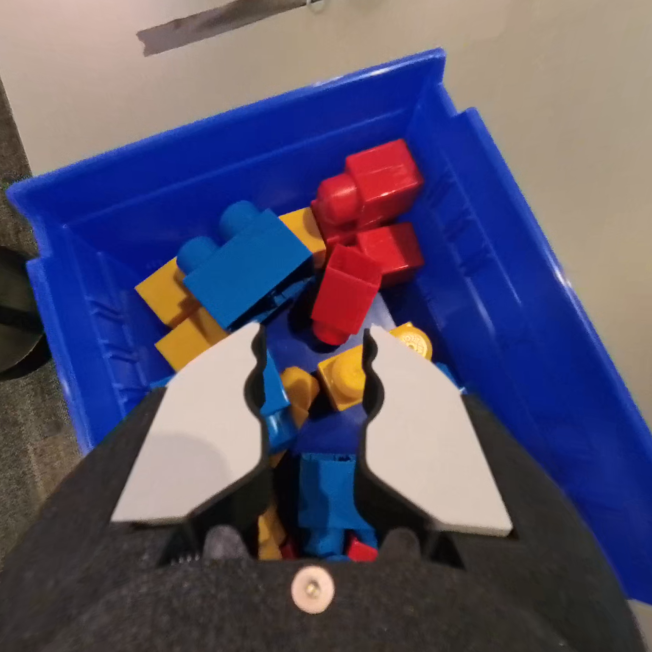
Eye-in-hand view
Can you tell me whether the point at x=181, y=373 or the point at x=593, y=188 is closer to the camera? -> the point at x=181, y=373
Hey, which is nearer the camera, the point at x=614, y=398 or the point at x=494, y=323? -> the point at x=614, y=398
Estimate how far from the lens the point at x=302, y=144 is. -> 19.3 cm
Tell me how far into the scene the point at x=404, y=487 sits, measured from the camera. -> 6.6 cm
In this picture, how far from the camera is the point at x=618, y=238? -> 28.1 cm
